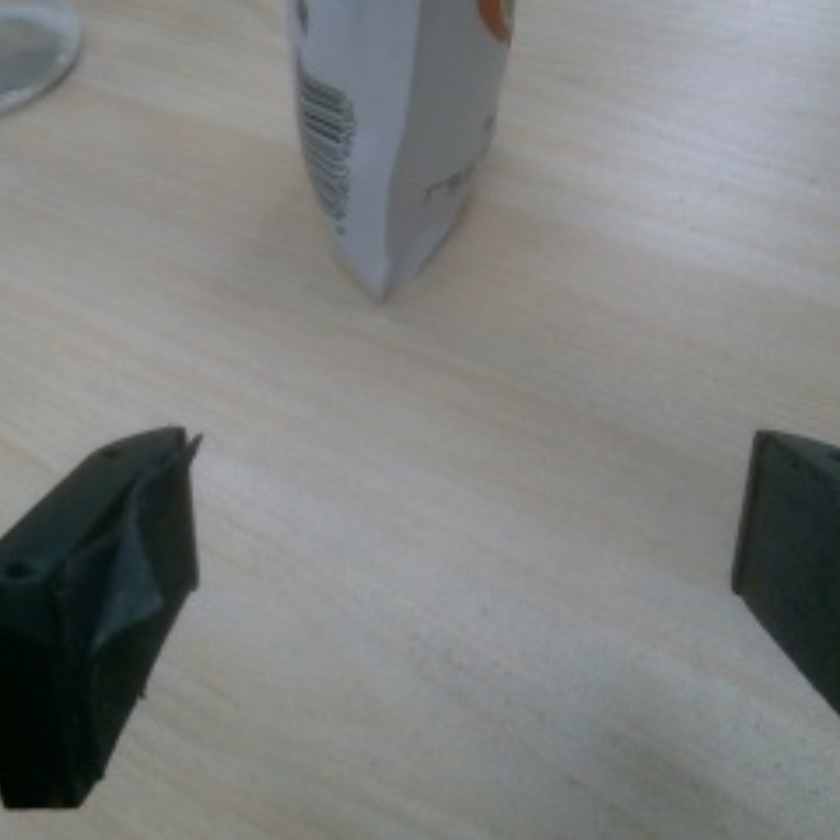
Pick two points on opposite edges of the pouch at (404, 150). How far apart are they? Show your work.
Physical size: about 4.3 cm
Edges: (302, 150), (484, 150)
Size in the image = 484 - 302 = 182 px
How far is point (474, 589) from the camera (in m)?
0.14
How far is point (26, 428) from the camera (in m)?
0.18
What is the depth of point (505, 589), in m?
0.14
